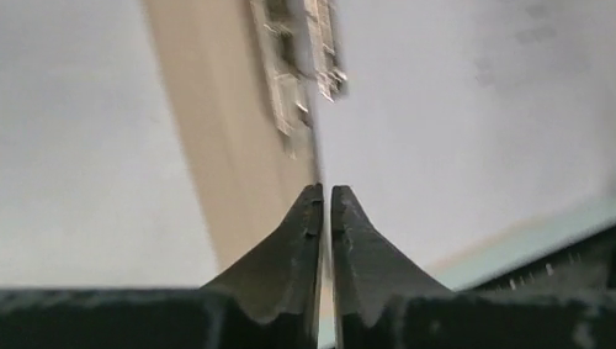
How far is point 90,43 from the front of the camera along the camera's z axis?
7.90 inches

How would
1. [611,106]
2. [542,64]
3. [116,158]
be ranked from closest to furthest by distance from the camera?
[116,158], [542,64], [611,106]

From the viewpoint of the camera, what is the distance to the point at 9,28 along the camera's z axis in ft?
0.618

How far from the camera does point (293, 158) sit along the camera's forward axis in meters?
0.257

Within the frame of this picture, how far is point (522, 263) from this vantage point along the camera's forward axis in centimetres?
36.3

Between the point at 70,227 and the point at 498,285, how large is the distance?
10.63 inches

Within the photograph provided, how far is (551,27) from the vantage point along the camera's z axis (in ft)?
0.935

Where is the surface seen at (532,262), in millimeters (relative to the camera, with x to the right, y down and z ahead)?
(156, 60, 366)

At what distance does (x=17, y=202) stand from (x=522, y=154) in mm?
268

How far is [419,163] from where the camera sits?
0.948 ft

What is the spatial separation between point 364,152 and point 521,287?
179 millimetres

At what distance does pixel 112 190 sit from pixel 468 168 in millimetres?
192

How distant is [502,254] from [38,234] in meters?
0.272

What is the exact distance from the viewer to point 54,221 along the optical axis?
0.225m

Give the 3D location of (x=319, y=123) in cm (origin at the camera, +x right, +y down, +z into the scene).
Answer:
(0.6, -2.5, 25.4)

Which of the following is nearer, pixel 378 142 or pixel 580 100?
pixel 378 142

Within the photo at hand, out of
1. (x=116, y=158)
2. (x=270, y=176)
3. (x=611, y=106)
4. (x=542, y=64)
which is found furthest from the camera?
(x=611, y=106)

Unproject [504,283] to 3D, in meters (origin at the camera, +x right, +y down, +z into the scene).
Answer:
(0.134, 0.073, 0.362)

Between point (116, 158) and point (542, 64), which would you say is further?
point (542, 64)

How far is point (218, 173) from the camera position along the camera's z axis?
24.5 centimetres

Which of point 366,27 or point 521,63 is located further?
point 521,63

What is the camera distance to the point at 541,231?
0.358 metres

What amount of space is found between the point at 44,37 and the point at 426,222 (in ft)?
0.713
